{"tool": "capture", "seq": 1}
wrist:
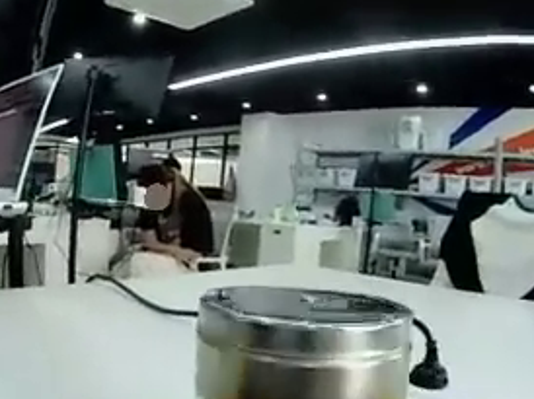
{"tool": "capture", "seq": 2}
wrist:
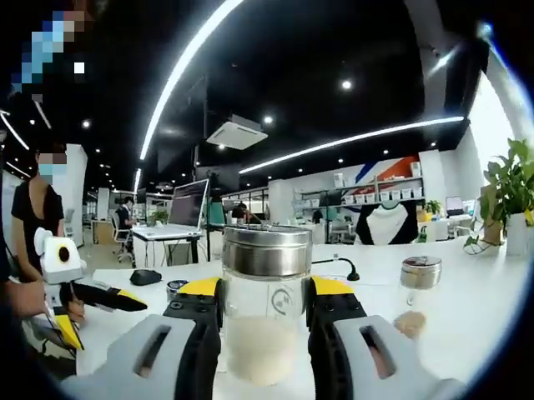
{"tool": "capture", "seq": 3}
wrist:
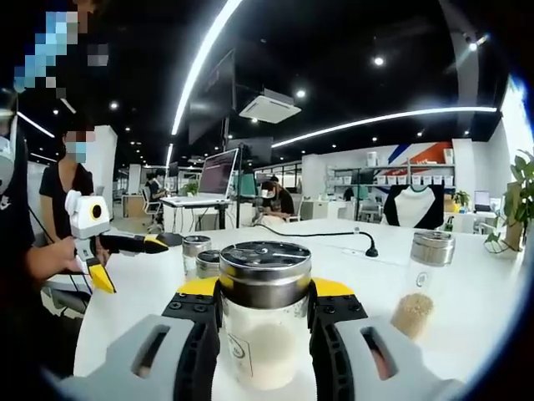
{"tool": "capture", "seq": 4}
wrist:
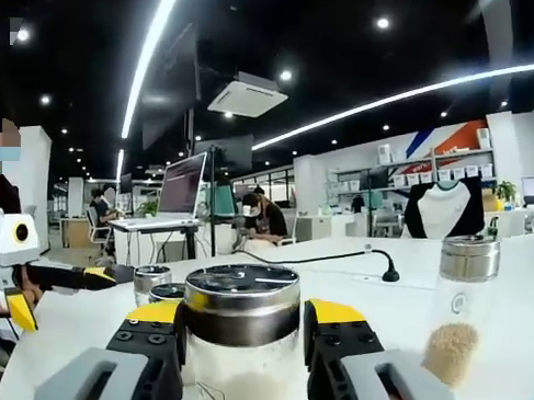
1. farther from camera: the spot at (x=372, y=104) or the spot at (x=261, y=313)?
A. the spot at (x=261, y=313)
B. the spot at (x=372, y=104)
B
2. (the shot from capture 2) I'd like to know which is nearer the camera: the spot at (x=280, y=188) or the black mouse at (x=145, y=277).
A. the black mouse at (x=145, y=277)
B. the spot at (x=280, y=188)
A
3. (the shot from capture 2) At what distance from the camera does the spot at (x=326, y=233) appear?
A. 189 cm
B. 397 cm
B
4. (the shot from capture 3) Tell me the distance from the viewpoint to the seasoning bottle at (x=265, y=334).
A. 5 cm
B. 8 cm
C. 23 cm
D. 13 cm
B
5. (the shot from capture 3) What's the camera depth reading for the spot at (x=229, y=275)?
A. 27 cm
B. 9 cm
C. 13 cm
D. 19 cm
B
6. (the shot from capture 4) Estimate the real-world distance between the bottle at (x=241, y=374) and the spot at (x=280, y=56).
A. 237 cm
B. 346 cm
B
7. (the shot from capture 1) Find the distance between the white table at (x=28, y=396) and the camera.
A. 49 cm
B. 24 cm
B
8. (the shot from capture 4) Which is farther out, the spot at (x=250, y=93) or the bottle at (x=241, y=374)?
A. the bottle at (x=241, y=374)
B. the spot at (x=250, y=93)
B
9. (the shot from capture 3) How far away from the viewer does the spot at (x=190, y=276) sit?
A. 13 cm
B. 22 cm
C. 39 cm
B
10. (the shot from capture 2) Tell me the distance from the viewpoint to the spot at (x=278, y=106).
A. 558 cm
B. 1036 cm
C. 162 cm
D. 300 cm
D
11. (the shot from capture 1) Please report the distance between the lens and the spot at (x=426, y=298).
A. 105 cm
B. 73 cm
B
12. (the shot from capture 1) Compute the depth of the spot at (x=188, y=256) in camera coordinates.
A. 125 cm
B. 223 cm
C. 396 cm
B
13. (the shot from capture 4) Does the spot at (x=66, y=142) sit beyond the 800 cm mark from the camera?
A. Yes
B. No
B
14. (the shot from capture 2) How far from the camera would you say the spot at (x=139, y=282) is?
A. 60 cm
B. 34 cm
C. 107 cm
B
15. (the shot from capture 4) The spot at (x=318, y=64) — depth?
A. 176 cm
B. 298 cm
B
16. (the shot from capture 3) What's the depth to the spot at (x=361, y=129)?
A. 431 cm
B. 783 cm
A
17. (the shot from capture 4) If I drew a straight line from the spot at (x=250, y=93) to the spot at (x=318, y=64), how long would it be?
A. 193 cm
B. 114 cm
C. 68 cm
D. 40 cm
B
